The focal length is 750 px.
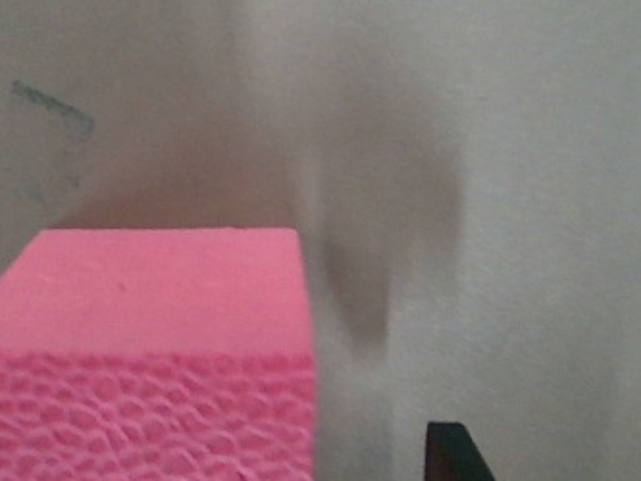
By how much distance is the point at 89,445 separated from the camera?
0.388ft

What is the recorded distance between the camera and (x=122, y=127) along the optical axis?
162 millimetres

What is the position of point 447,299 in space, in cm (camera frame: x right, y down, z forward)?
(2.9, 1.3, 17.9)

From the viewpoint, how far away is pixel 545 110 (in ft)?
0.55

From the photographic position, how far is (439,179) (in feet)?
0.56

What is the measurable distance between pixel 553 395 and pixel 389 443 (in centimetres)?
4.1

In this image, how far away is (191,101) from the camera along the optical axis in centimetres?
16.1

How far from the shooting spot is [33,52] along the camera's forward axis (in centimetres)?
15.5

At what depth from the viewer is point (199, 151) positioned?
0.16 metres

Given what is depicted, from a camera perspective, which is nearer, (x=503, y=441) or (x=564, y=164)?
(x=564, y=164)

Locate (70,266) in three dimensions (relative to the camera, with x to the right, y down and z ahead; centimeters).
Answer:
(-5.0, 0.5, 14.7)

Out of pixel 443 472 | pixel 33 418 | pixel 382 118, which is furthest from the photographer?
pixel 382 118

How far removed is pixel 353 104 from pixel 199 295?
57 mm

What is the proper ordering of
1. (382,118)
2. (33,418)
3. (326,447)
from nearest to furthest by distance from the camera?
1. (33,418)
2. (382,118)
3. (326,447)

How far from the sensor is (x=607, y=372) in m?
0.19

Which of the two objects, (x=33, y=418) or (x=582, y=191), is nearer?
(x=33, y=418)

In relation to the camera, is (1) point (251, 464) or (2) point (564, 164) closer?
(1) point (251, 464)

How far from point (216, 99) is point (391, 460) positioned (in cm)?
10.0

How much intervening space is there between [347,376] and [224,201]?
0.172 feet

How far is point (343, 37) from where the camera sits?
0.16 metres

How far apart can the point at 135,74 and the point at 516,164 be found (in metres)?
0.09

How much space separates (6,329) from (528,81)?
0.12 meters

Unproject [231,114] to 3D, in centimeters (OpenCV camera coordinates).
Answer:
(-2.0, -2.8, 16.2)
